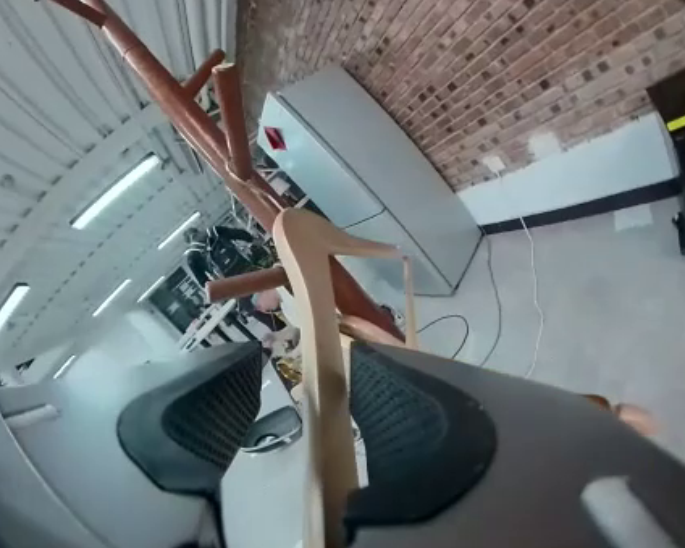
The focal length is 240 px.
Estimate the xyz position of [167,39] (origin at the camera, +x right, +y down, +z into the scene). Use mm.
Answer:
(-1424, -1909, 1114)

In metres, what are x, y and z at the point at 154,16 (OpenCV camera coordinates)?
(-1.351, -1.855, 0.837)

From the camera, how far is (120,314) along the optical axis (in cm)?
416.3

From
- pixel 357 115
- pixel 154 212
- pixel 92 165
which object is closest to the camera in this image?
pixel 357 115

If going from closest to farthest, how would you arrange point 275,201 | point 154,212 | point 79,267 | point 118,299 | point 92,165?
point 275,201 → point 92,165 → point 79,267 → point 154,212 → point 118,299

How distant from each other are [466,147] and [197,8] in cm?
196.7

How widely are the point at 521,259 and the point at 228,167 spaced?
1.445 m

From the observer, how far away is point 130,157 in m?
1.983

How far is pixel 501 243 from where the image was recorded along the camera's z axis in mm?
1378

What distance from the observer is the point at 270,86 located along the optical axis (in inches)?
66.50

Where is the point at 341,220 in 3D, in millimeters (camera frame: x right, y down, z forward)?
(-1, -334, 1521)

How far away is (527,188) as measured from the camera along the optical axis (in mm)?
1131

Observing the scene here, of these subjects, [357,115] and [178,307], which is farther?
[178,307]

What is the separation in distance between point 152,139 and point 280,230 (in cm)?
329.1

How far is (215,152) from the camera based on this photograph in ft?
0.582

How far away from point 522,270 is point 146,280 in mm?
6106

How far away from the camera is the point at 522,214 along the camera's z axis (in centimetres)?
126.6

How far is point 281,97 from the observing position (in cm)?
96.7

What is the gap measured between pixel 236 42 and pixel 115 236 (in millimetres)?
3633

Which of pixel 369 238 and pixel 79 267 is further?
pixel 79 267

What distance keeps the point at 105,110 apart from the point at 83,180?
737mm

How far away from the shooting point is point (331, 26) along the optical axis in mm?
956

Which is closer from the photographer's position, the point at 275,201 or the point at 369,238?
the point at 275,201
